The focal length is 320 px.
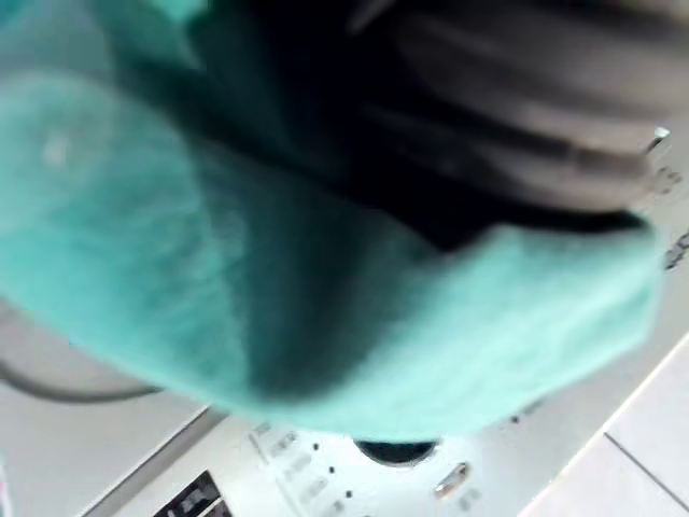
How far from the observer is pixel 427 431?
0.219 feet

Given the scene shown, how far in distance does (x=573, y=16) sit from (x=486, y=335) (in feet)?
0.187

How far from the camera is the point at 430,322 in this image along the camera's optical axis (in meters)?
0.049

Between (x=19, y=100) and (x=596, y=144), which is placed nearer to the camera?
(x=19, y=100)

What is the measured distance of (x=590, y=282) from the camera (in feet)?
0.193

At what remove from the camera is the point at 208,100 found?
0.062 metres

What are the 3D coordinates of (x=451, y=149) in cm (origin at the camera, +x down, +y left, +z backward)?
(-2.3, -1.9, -6.2)

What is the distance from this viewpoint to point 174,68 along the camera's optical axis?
61 mm

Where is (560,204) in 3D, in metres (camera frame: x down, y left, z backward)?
(-0.012, -0.038, -0.060)

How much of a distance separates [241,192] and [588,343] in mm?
75

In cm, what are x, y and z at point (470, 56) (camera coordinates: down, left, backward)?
(-3.8, -2.1, -6.0)

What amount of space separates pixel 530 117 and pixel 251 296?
67mm

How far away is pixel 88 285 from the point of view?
0.049 meters

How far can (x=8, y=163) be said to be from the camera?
0.045 meters

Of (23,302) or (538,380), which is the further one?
(538,380)

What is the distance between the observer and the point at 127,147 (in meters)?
0.048

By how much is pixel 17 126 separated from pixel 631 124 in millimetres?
108

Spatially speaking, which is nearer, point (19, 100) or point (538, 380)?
point (19, 100)

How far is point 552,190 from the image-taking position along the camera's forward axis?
0.196 feet
